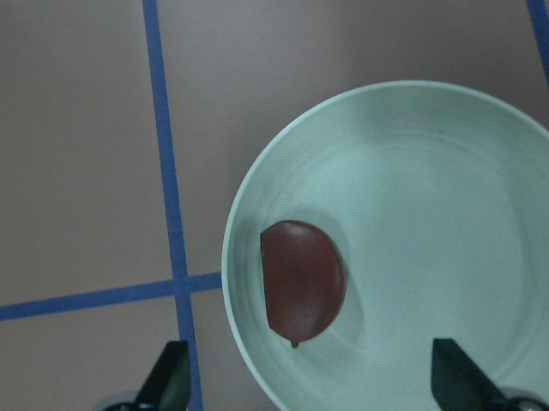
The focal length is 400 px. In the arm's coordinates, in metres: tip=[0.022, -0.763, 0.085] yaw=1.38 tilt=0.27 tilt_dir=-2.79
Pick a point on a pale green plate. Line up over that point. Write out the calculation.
Pale green plate: pixel (422, 175)
Going straight down, the gripper lands at: (312, 332)
Error right in the picture ≈ 0.063 m
Error up in the picture ≈ 0.083 m
Picture right, in the arm's axes = (cos(yaw), sin(yaw)) = (cos(1.38), sin(1.38)) = (0.190, 0.982)
Picture up, in the arm's axes = (-sin(yaw), cos(yaw)) = (-0.982, 0.190)
Move = error right * picture right + error up * picture up = 0.063 * (0.190, 0.982) + 0.083 * (-0.982, 0.190) = (-0.070, 0.078) m
New position = tip + move = (0.022, -0.763) + (-0.070, 0.078) = (-0.048, -0.685) m
Distance to move = sqrt((-0.070)^2 + 0.078^2) = 0.105 m
Lined up to begin with (within 0.02 m)? 0.105 >= 0.02, so no
